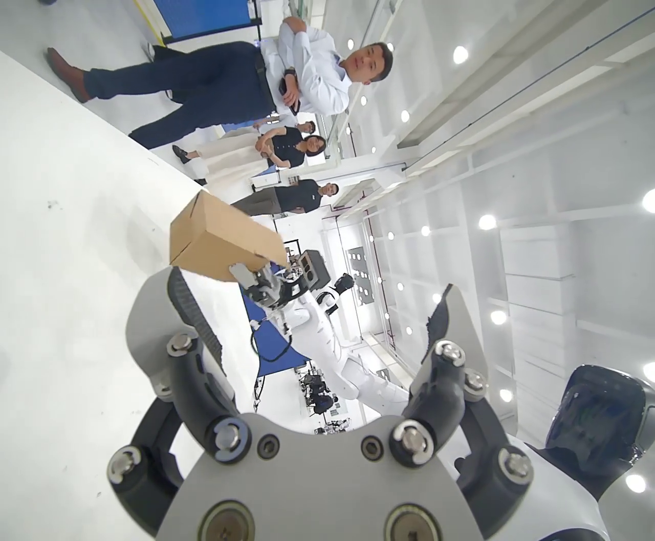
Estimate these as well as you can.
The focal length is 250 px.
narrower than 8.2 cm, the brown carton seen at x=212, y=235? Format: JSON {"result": false}
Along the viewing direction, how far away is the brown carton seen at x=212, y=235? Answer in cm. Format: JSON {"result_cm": 31.3}
